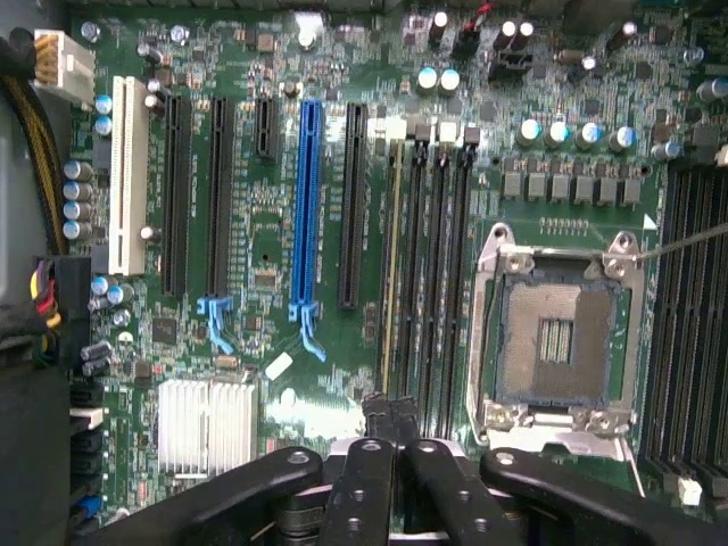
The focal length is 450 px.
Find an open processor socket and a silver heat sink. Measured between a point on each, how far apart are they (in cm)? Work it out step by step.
Open processor socket: pixel (557, 330), depth ≈ 20.4 cm
Silver heat sink: pixel (205, 423), depth ≈ 20.6 cm
Difference in the image plane ≈ 16.8 cm
Depth difference = 20.6 − 20.4 = 0.2 cm
Distance = √(difference in the image plane² + depth difference²) = √(16.8² + 0.2²) = 16.8 cm
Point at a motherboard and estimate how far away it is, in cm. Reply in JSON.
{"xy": [273, 228], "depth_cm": 20.9}
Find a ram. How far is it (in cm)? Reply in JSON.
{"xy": [393, 273], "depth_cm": 20.5}
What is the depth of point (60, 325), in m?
0.19
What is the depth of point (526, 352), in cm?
20.5
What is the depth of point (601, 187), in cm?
19.5
